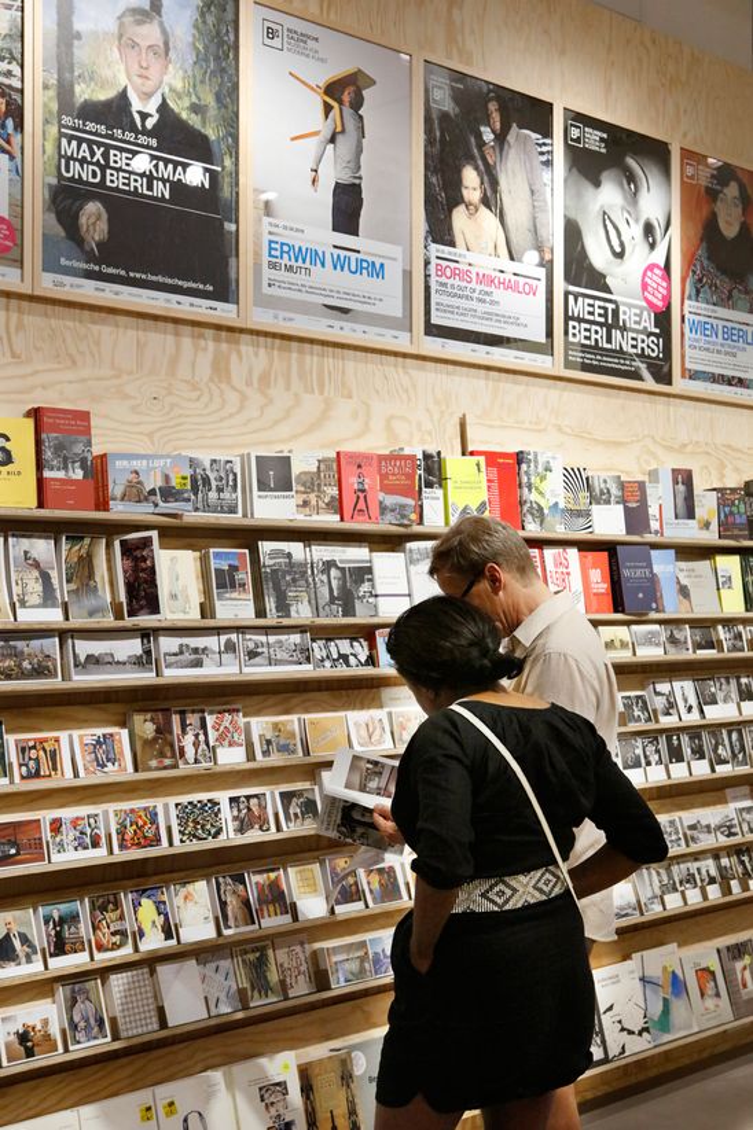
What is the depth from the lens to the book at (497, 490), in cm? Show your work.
Edges: (511, 452), (516, 530)
Actual size across the view ~ 28.4 cm
Size in the image = sqrt((516 - 511)**2 + (530 - 452)**2) = 78 px
Focal length ~ 1170 px
Depth = focal length * actual size / size in the image = 1170 * 28.4 / 78 = 426.0 cm
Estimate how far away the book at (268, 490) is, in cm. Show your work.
Edges: (271, 453), (271, 519)
Actual size across the view ~ 20.7 cm
Size in the image = 519 - 453 = 66 px
Depth = focal length * actual size / size in the image = 1170 * 20.7 / 66 = 367.0 cm
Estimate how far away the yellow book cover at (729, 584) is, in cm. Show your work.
Edges: (726, 554), (733, 614)
Actual size across the view ~ 25.7 cm
Size in the image = sqrt((733 - 726)**2 + (614 - 554)**2) = 60 px
Depth = focal length * actual size / size in the image = 1170 * 25.7 / 60 = 501.1 cm
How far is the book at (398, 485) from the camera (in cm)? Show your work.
Edges: (397, 453), (399, 526)
Actual size across the view ~ 24.6 cm
Size in the image = sqrt((399 - 397)**2 + (526 - 453)**2) = 73 px
Depth = focal length * actual size / size in the image = 1170 * 24.6 / 73 = 394.3 cm
